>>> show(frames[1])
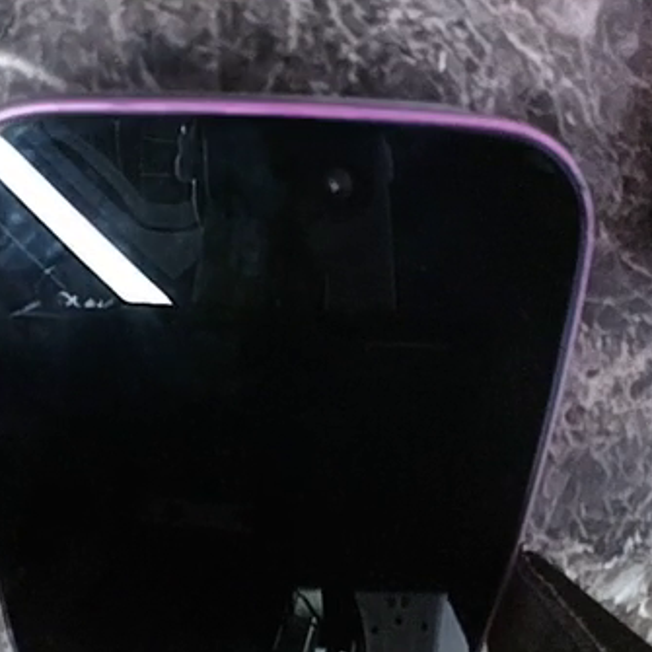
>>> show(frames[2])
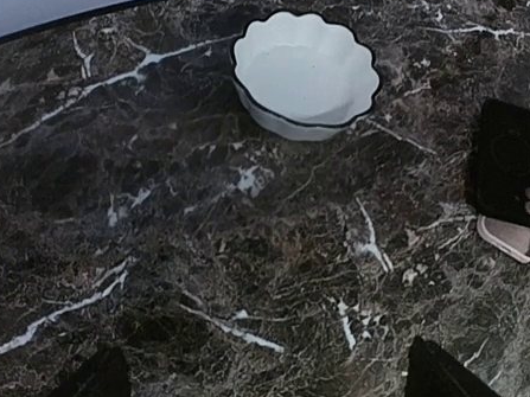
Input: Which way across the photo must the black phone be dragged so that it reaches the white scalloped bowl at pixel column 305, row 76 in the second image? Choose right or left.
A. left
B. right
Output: A.
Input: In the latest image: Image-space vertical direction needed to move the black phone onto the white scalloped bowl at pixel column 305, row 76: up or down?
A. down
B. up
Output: B.
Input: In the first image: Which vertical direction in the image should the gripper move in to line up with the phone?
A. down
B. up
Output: B.
